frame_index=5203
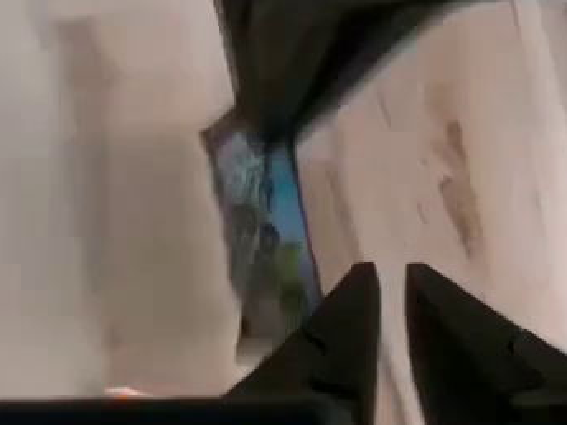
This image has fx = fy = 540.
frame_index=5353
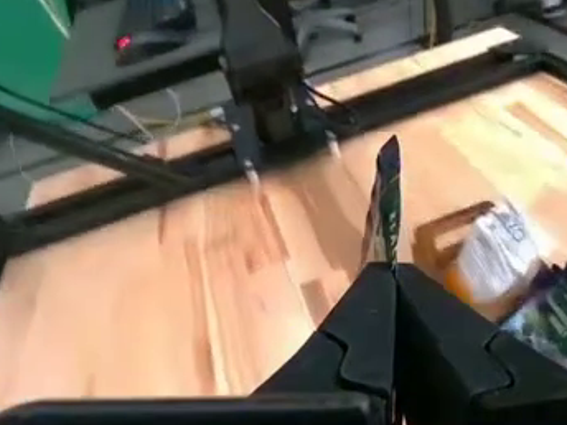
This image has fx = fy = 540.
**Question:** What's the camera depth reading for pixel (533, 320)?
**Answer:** About 33.4 centimeters.

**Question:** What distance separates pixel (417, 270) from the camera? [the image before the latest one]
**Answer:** Approximately 9.9 centimeters.

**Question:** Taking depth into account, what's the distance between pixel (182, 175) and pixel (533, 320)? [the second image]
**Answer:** About 46.2 centimeters.

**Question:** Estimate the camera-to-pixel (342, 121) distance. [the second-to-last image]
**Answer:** It's roughly 19.1 centimeters from the lens.

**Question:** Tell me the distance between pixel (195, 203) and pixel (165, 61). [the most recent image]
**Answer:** approx 40.5 centimeters

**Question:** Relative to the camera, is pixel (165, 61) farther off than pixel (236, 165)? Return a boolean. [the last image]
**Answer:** True

